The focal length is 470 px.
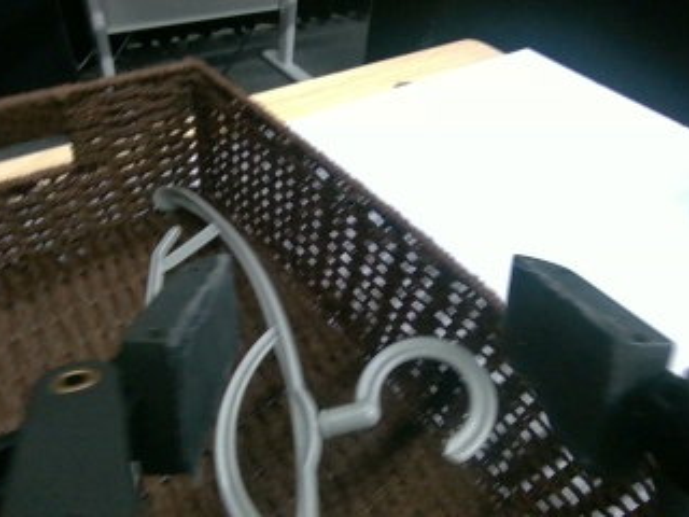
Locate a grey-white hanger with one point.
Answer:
(289, 347)

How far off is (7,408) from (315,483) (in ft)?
0.58

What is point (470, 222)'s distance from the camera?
0.44 meters

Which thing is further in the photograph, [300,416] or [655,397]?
[300,416]

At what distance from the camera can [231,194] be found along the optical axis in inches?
13.96

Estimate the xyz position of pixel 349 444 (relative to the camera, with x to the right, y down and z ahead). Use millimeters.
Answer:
(3, 107, 268)

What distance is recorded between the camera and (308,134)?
0.50 meters

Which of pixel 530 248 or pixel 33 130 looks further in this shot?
pixel 530 248

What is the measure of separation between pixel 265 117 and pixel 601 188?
0.40 metres

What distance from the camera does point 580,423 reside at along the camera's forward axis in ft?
0.26

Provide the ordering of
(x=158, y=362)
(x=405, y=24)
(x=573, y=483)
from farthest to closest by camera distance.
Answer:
(x=405, y=24) → (x=573, y=483) → (x=158, y=362)

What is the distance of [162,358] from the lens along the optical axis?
6.7cm

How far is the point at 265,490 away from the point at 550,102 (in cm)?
60.4

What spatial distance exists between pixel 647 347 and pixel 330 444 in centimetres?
22.4

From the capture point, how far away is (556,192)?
1.611 feet

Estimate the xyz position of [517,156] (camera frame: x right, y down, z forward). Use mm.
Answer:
(193, -115, 528)

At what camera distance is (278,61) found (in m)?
2.09

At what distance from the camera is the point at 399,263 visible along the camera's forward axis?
0.809 feet
